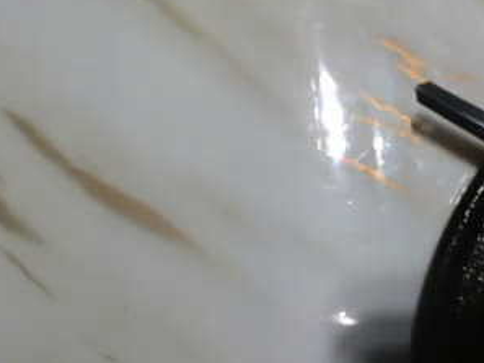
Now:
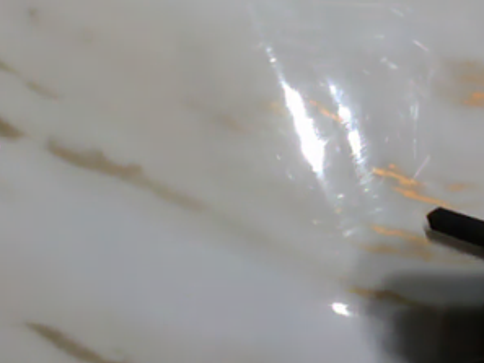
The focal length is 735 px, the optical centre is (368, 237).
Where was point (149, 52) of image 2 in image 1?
out of view
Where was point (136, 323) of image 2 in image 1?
[111, 135]
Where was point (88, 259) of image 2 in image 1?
[79, 60]
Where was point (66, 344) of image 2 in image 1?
[36, 139]
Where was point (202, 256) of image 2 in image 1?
[193, 84]
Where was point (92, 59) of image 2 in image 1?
out of view
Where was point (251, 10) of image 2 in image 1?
out of view
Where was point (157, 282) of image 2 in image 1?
[142, 99]
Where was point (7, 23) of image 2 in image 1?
out of view
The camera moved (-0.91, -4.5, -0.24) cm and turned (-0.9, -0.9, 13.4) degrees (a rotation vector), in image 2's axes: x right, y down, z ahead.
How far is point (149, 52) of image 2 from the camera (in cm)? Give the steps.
Same point in image 1: out of view, so can't triangulate
Depth ≈ 23.8 cm
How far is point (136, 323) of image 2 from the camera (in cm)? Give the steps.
Same point in image 1: (111, 135)
Lens distortion: small
Without the rotation = (111, 135) rotated by (0.9, 0.9, -13.4) degrees = (106, 185)
Parallax in y = 185 − 323 = -138 px
Pixels from centre = 185 − 237 = -52 px
Depth = (focal length × move down − pixels from centre × move ahead) / parallax = (735 × (-4.5) − (-52) × (-0.24)) / (-138) = (-3307.5 − 12.48) / (-138) = -3319.98 / (-138) = 24.1 cm
